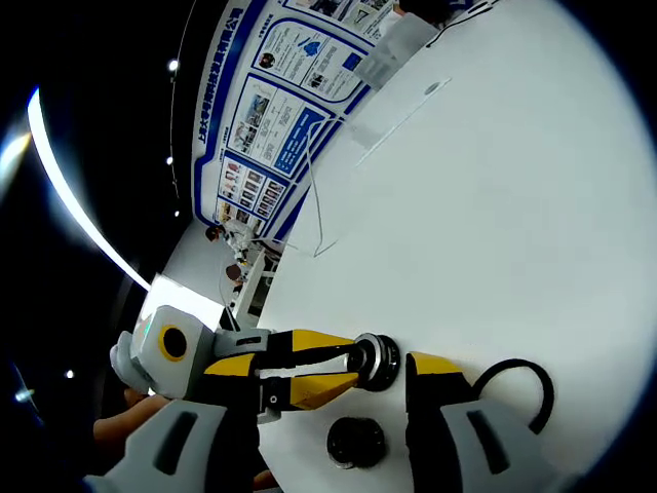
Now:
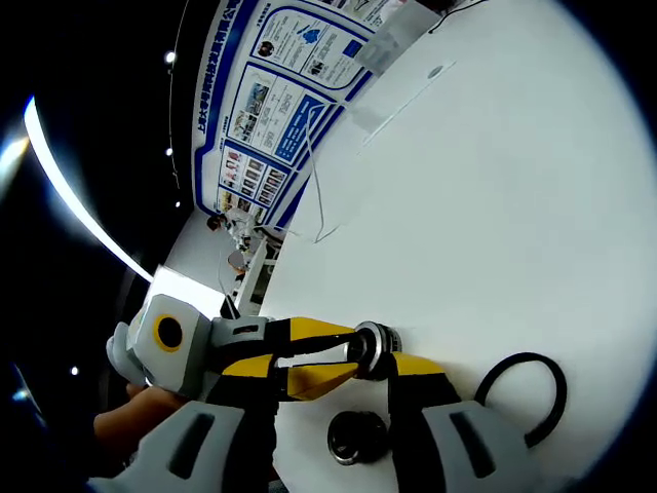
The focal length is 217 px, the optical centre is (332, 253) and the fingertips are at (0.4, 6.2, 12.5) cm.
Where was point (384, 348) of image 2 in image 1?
[383, 359]
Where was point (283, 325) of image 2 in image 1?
[285, 336]
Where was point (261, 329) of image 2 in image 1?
[263, 340]
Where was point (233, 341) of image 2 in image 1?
[236, 352]
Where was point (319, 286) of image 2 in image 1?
[318, 298]
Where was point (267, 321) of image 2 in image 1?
[269, 333]
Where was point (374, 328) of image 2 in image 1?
[373, 339]
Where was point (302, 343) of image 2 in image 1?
[303, 354]
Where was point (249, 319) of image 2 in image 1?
[252, 331]
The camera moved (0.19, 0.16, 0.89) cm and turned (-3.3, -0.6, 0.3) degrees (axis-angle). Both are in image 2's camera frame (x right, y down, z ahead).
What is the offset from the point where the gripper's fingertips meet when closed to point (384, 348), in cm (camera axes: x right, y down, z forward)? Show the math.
Match in image 1: (383, 359)
Lens distortion: small
Without the rotation = (383, 359) rotated by (3.3, 0.6, -0.3) degrees = (385, 344)
Disparity in y = 344 - 348 = -4 px, too small to triangulate
Depth ~ 12.5 cm
Right of the camera ~ 3.2 cm
Down from the camera ~ 6.0 cm
Offset = (right, down, depth) - fingertips = (3.2, 6.0, 12.5) - (0.4, 6.2, 12.5) = (2.8, -0.2, 0.0) cm
Would the fingertips close on that exact spot? maybe
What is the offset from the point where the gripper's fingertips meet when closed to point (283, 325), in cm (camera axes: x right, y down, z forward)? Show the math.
Match in image 1: (285, 336)
Lens distortion: small
Without the rotation = (285, 336) rotated by (3.3, 0.6, -0.3) degrees = (289, 322)
Disparity in x = 289 - 283 = 6 px, too small to triangulate
Depth ~ 15.4 cm
Right of the camera ~ -3.7 cm
Down from the camera ~ 5.3 cm
Offset = (right, down, depth) - fingertips = (-3.7, 5.3, 15.4) - (0.4, 6.2, 12.5) = (-4.1, -0.9, 2.9) cm
Would the fingertips close on that exact spot? no
